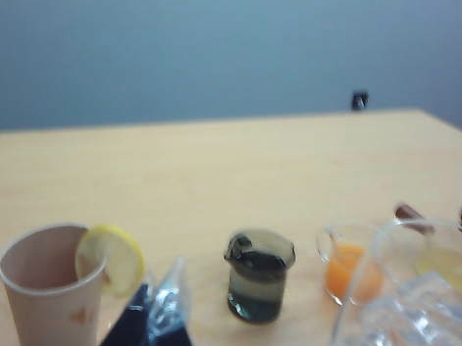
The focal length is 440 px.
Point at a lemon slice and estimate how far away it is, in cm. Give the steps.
Position in the image: (108, 241)
Endpoints: (78, 243), (142, 273)
Size in pixels = √((142 - 78)² + (273 - 243)²) = 71 px
Real size ≈ 5.3 cm
Distance from the camera = focal length · real size / size in pixels = 440 · 5.3 / 71 = 32.8 cm
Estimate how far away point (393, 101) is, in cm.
222.6
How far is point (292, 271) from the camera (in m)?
0.46
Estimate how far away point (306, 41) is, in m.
1.90
